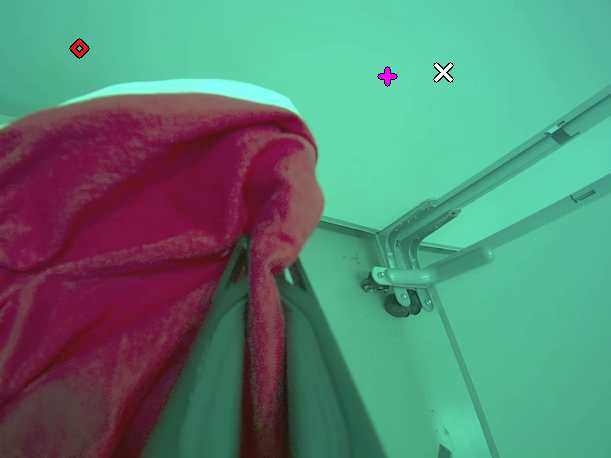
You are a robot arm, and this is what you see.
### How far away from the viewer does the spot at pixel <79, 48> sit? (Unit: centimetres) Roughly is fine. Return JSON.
{"result_cm": 36}

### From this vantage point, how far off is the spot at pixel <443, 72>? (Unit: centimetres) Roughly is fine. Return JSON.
{"result_cm": 51}

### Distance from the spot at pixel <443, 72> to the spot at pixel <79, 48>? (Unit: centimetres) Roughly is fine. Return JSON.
{"result_cm": 53}

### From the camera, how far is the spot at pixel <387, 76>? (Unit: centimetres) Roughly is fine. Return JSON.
{"result_cm": 50}

